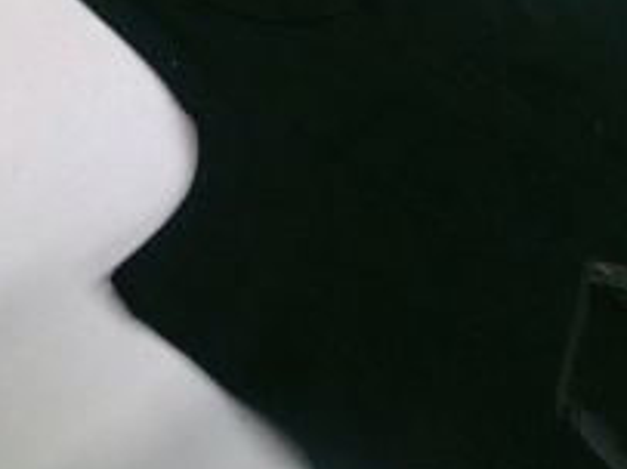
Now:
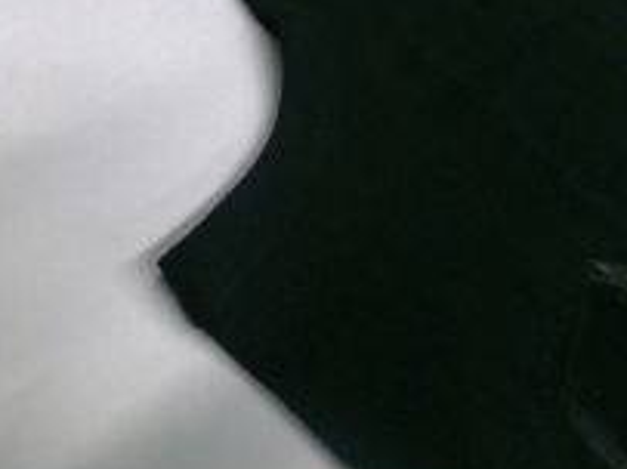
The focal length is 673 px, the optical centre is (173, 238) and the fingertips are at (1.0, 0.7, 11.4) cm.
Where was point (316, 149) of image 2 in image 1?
[221, 197]
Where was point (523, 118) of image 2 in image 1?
[382, 161]
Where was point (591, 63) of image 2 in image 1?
[442, 113]
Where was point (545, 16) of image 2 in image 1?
[407, 82]
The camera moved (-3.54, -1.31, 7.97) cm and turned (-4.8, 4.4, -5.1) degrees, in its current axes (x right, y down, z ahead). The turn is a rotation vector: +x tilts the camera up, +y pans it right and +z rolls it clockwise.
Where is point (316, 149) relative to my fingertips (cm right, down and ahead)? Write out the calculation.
In image 1: (221, 197)
Lens distortion: small
Without the rotation = (221, 197) rotated by (4.8, -4.4, 5.1) degrees = (175, 142)
Parallax in x = 175 - 316 = -141 px
Pixels from centre = 175 - 173 = 2 px
Depth = (focal length * move right - pixels from centre * move ahead) / parallax = (673 * (-3.54) - 2 * 7.97) / (-141) = (-2382.42 - 15.94) / (-141) = -2398.36 / (-141) = 17.0 cm
Right of the camera = (x - centre x) * depth / focal length = (316 - 173) * 17.0 / 673 = 3.6 cm
Down from the camera = (y - centre y) * depth / focal length = (149 - 238) * 17.0 / 673 = -2.2 cm
From the fingertips = (right, down, depth) - fingertips = (3.6, -2.2, 17.0) - (1.0, 0.7, 11.4) = (2.6, -2.9, 5.6) cm
Between the fingers? no
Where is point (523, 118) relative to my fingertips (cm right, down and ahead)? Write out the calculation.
In image 1: (382, 161)
Lens distortion: small
Without the rotation = (382, 161) rotated by (4.8, -4.4, 5.1) degrees = (337, 122)
Parallax in x = 337 - 523 = -186 px
Pixels from centre = 337 - 173 = 164 px
Depth = (focal length * move right - pixels from centre * move ahead) / parallax = (673 * (-3.54) - 164 * 7.97) / (-186) = (-2382.42 - 1307.08) / (-186) = -3689.5 / (-186) = 19.8 cm
Right of the camera = (x - centre x) * depth / focal length = (523 - 173) * 19.8 / 673 = 10.3 cm
Down from the camera = (y - centre y) * depth / focal length = (118 - 238) * 19.8 / 673 = -3.5 cm
From the fingertips = (right, down, depth) - fingertips = (10.3, -3.5, 19.8) - (1.0, 0.7, 11.4) = (9.3, -4.2, 8.4) cm
Between the fingers? no
